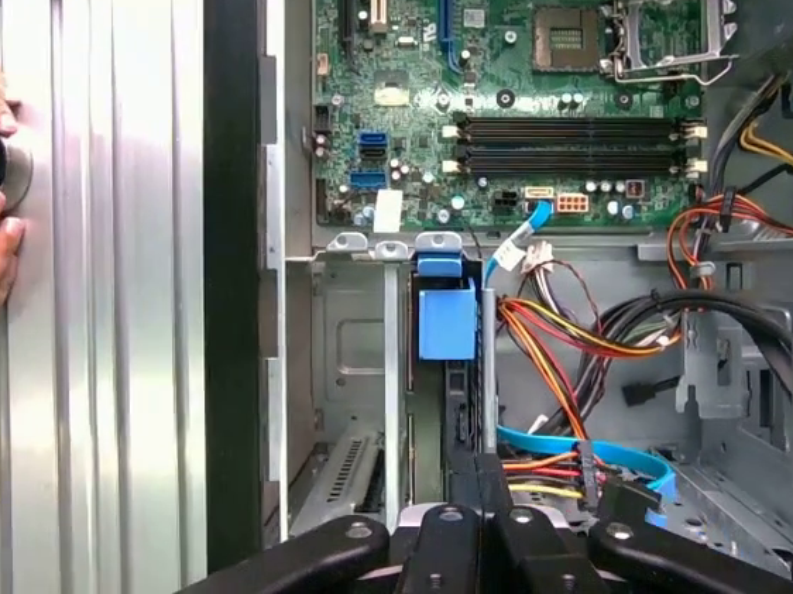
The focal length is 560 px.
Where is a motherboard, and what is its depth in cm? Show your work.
Pixel: (471, 93)
Edges: (315, 71), (669, 74)
Size in pixels = √((669 − 315)² + (74 − 71)²) = 354 px
True size ≈ 22.1 cm
Depth = focal length × true size / size in pixels = 560 × 22.1 / 354 = 35.0 cm
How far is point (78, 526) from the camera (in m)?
0.37
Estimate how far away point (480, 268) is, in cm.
22.0
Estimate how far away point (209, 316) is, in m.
0.19
